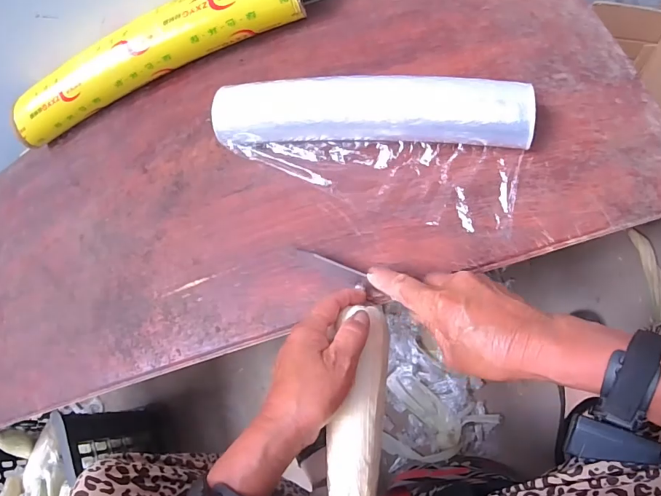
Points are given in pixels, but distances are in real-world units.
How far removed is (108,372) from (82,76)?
353 millimetres

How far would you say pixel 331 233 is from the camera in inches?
16.33

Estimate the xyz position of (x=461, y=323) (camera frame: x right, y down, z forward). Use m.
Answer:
(0.089, 0.050, 0.292)

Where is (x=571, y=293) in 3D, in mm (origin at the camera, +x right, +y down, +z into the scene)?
(363, 60, 608)

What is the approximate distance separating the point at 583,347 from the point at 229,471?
0.25m

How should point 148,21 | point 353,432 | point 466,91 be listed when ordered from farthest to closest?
point 148,21 → point 466,91 → point 353,432

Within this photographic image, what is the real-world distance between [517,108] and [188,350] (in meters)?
0.38

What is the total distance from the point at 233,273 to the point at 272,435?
19.1 cm

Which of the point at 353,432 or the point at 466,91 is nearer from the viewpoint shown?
the point at 353,432

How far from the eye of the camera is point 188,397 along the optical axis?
28.72 inches

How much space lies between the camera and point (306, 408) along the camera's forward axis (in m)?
0.28

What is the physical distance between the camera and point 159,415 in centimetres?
71.8

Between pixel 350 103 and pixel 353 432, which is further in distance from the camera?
pixel 350 103

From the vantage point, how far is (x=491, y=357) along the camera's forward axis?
27.9 centimetres

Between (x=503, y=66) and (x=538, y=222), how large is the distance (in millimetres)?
180

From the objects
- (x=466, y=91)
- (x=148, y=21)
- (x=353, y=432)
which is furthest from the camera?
(x=148, y=21)

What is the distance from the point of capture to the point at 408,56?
0.46 metres

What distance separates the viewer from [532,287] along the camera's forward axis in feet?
2.05

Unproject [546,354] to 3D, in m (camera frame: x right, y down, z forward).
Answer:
(0.139, 0.066, 0.260)

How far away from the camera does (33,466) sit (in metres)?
0.53

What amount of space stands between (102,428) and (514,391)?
61.1 centimetres

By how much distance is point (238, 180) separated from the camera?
457mm
